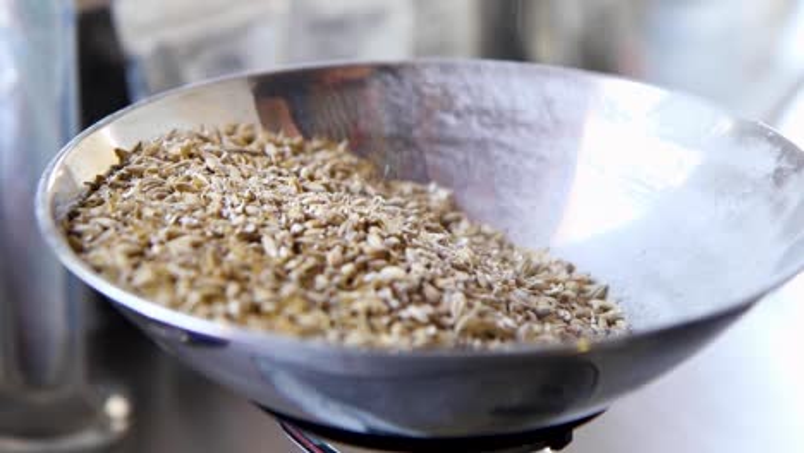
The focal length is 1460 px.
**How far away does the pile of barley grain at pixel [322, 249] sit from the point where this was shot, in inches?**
16 in

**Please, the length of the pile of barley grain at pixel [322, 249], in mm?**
155 mm

